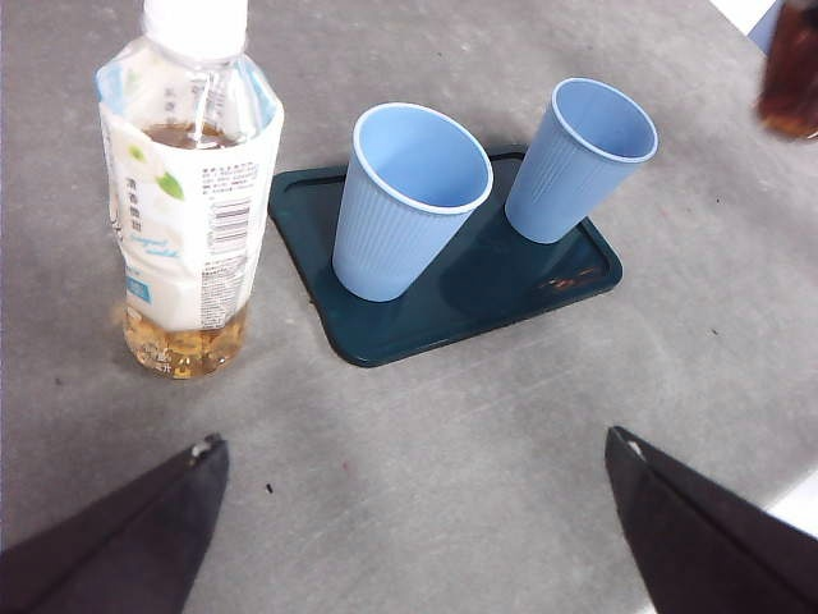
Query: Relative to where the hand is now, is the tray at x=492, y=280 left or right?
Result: right
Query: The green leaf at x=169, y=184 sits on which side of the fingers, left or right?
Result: Left, that's it.
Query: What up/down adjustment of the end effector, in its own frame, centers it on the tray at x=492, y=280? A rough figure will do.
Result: Move 64 millimetres down.
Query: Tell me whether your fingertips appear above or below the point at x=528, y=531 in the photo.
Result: In the photo, the fingertips are above the point at x=528, y=531.
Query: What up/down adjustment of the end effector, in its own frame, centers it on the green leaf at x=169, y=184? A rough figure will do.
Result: It's 40 millimetres up.
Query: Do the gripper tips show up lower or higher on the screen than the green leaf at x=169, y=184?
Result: The gripper tips are lower in the image.
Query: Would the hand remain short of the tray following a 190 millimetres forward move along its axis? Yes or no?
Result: yes
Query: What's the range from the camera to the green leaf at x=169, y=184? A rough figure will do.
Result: Looks like 204 millimetres.
